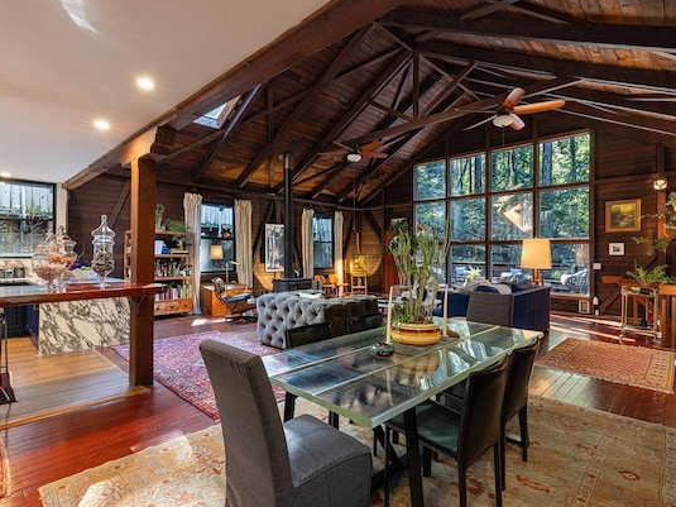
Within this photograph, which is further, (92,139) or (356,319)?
(92,139)

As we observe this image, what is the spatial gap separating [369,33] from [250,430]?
5.75 meters

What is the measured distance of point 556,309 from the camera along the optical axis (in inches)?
311

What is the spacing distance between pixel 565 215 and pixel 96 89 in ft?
28.0

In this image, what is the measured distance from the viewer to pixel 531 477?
2.14 m

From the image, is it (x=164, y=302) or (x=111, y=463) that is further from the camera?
(x=164, y=302)

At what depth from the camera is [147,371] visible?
3.48 m

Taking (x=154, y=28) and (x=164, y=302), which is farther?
(x=164, y=302)

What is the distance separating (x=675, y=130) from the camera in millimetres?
5424

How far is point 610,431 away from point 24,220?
8.11 meters

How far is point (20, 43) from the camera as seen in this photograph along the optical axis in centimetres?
203

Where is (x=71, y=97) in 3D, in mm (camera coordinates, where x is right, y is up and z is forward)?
(-2087, 1216, 2790)

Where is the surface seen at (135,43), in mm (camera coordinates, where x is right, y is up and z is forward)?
(-1160, 1203, 2049)

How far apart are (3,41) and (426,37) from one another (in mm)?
5817

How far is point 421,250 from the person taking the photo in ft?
7.78

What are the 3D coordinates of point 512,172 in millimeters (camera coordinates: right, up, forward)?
(4128, 1917, 8633)

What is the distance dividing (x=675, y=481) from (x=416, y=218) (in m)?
8.50

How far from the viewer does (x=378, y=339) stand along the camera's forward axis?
252cm

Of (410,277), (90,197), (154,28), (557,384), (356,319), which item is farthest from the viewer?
(90,197)

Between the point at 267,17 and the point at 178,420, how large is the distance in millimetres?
2807

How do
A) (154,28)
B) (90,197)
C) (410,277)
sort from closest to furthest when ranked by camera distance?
(154,28) → (410,277) → (90,197)

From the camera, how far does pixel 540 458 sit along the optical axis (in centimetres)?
233

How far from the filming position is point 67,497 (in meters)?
1.90
